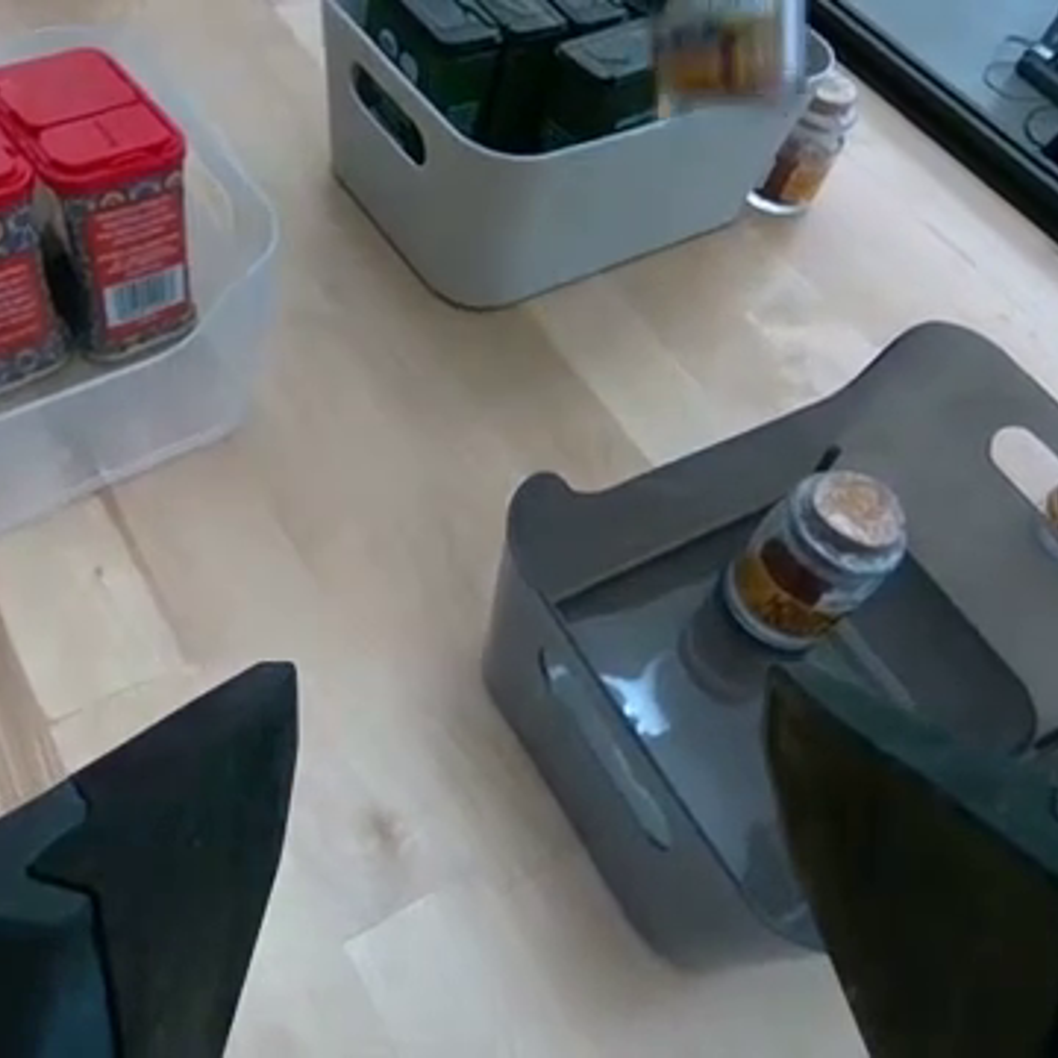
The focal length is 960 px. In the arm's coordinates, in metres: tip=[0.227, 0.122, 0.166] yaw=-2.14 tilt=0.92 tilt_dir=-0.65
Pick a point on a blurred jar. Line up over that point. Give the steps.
Blurred jar: at (803, 130)
Where the gripper would land: (411, 947)
Error right in the image ≈ 0.173 m
Error up in the image ≈ 0.349 m
Image right, in the arm's axes = (cos(yaw), sin(yaw)) = (cos(-2.14), sin(-2.14)) = (-0.539, -0.842)
Image up, in the arm's axes = (-sin(yaw), cos(yaw)) = (0.842, -0.539)
Move = error right × image right + error up × image up = 0.173 × (-0.539, -0.842) + 0.349 × (0.842, -0.539) = (0.201, -0.334) m
Target = tip + move = (0.227, 0.122) + (0.201, -0.334) = (0.428, -0.212) m
Distance to move = √(0.201² + (-0.334)²) = 0.390 m
Lined up before moving (within 0.02 m)? 0.390 ≥ 0.02, so no
